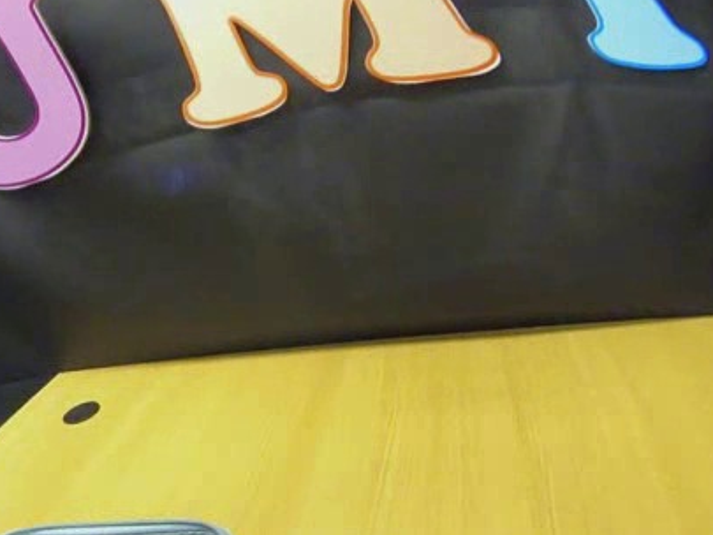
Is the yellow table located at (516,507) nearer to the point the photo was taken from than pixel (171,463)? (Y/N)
Y
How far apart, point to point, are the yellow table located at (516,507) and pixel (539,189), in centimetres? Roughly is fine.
approx. 41 cm
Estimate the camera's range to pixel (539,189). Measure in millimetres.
approx. 664 mm
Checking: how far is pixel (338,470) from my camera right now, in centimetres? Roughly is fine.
approx. 50 cm
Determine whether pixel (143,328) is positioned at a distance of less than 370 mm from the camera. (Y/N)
N
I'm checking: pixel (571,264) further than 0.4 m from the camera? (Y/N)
Y
